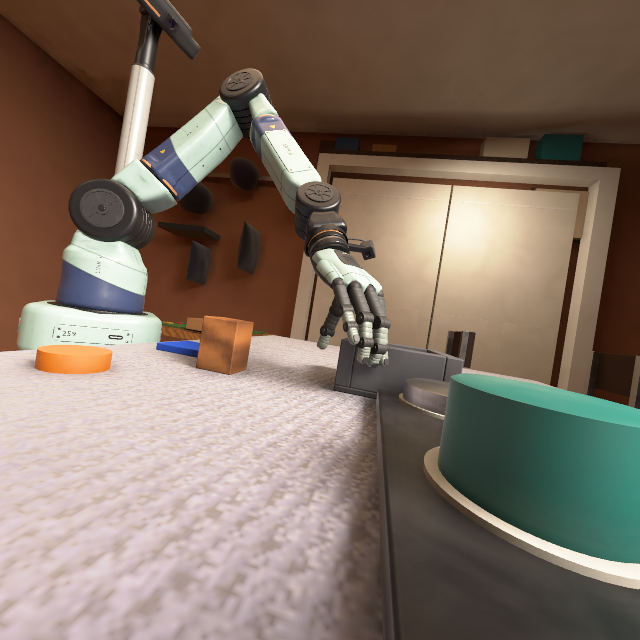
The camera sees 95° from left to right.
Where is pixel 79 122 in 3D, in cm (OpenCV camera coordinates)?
(-266.0, -218.5, 322.5)

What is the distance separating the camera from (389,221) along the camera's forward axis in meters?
3.093

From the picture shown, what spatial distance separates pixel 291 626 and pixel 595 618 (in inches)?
3.32

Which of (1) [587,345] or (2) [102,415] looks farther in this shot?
(1) [587,345]

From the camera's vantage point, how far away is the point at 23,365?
0.280m

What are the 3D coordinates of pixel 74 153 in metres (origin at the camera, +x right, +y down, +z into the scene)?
(-2.715, -1.841, 3.224)

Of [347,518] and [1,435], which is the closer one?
[347,518]

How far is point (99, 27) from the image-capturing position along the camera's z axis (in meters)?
2.474

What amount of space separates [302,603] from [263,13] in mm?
3138

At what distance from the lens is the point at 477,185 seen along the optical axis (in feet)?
10.060

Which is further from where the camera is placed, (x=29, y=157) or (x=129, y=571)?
(x=29, y=157)

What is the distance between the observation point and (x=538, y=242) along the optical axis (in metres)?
2.827

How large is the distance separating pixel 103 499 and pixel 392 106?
354.7 centimetres

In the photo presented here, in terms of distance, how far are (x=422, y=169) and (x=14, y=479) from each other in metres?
3.435

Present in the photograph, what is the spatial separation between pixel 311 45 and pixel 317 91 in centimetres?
46.2

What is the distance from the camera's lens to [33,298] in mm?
3056

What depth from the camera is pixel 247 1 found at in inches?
81.72

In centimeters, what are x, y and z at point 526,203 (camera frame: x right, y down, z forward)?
(202.4, -114.2, 285.7)

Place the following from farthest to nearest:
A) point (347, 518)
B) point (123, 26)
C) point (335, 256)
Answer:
1. point (123, 26)
2. point (335, 256)
3. point (347, 518)

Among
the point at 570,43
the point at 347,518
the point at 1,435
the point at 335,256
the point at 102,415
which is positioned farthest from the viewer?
the point at 570,43

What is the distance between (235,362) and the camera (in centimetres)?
38.1

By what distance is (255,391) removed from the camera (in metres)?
0.317

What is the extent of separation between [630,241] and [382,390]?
389.9 cm
